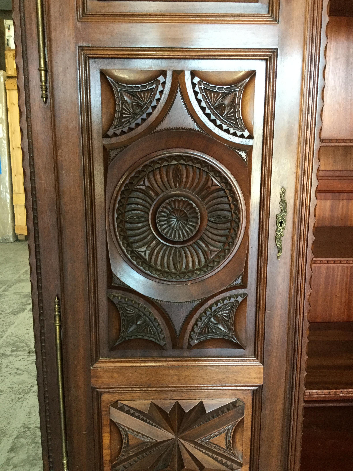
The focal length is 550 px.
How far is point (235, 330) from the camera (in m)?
1.119
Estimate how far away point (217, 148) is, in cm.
104.9
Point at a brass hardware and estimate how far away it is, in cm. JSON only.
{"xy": [280, 221], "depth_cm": 106.5}
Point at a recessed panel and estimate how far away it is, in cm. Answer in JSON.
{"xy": [180, 208], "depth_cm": 106.6}
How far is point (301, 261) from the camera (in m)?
1.077
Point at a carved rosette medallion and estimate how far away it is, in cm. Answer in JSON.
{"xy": [179, 216], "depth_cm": 106.8}
